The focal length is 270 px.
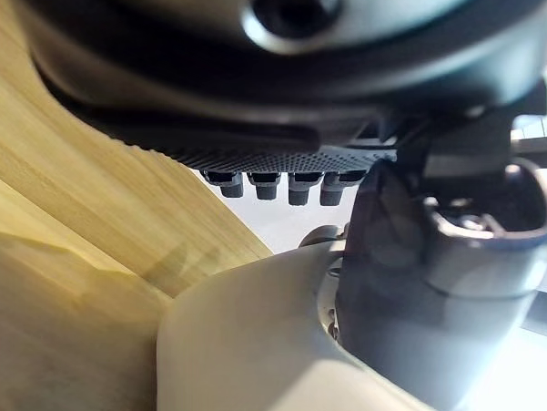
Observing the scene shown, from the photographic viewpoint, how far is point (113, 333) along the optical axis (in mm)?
108

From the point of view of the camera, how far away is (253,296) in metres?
0.10

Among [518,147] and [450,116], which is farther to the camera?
[518,147]

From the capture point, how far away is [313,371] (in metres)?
0.06

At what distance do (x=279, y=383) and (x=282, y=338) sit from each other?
0.01m

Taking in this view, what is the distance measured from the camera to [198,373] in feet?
0.28

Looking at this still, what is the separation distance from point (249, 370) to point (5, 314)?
71 mm

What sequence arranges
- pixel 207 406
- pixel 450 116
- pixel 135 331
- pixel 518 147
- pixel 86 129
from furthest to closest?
pixel 518 147 → pixel 86 129 → pixel 135 331 → pixel 207 406 → pixel 450 116

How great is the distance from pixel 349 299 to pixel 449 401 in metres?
0.04

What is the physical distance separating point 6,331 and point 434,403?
11.4 cm

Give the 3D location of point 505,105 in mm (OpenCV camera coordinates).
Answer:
(41, -18, 47)

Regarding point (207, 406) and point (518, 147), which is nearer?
point (207, 406)

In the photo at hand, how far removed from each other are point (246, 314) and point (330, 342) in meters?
0.04

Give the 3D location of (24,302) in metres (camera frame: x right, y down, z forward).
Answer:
(-0.078, 0.030, 0.085)

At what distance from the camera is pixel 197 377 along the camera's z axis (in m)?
0.08

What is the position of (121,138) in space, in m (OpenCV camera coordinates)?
(-0.036, -0.016, 0.068)

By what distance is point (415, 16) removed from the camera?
1.62 inches

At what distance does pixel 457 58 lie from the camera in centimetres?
4.4

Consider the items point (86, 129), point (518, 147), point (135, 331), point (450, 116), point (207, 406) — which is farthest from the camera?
point (518, 147)

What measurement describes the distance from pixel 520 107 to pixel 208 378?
3.99 inches

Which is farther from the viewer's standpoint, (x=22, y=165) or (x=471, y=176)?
(x=22, y=165)

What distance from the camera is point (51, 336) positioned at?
0.08 m

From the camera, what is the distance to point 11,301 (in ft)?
0.27
